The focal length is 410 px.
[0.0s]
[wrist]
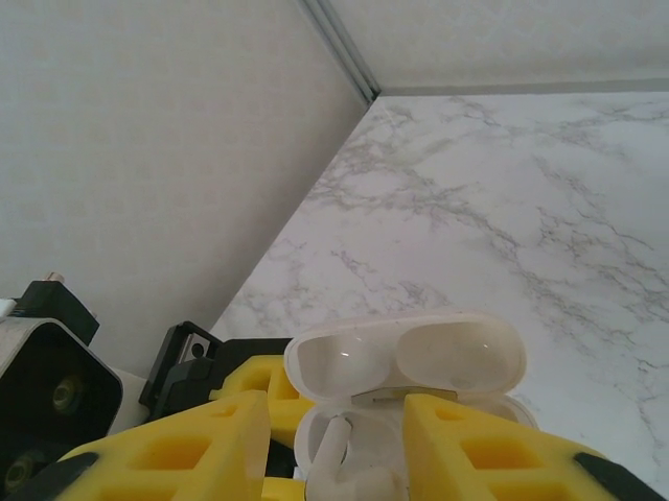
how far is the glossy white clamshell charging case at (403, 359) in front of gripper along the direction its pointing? It's 12 mm.
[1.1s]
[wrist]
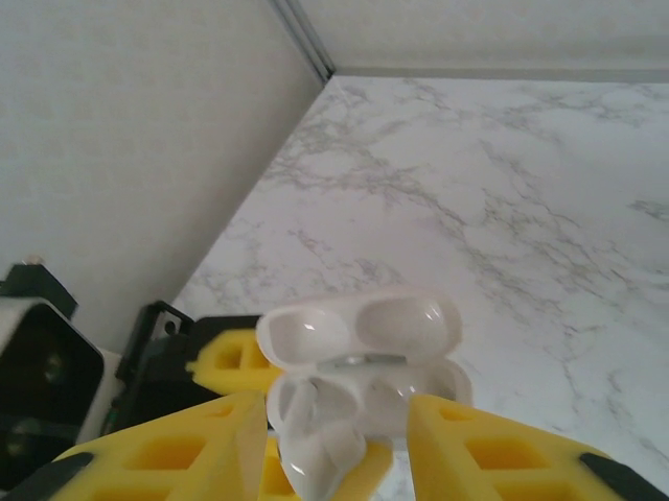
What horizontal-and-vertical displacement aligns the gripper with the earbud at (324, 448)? Adjust 3 mm left and 27 mm down.
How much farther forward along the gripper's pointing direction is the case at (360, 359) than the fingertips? It's 28 mm.
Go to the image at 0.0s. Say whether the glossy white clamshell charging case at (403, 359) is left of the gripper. No.
